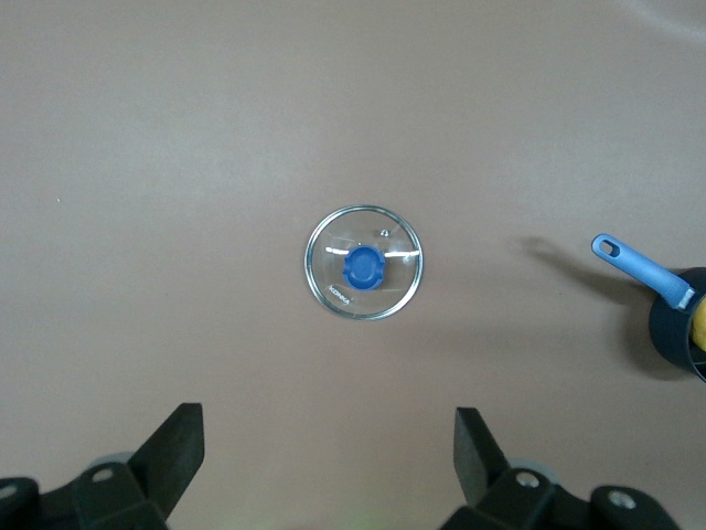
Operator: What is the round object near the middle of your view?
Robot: It is a clear glass lid with a blue knob.
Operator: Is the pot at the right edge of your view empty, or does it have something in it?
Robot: It has something yellow in it.
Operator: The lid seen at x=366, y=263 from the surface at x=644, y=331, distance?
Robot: 44.7 centimetres
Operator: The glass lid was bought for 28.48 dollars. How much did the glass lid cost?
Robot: The glass lid cost 28.48 dollars.
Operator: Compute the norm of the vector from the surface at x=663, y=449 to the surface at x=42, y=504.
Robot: 83.6 centimetres
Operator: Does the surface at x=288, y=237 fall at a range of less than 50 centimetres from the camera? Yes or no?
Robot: No
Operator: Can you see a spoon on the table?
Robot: No, there's no spoon in view.
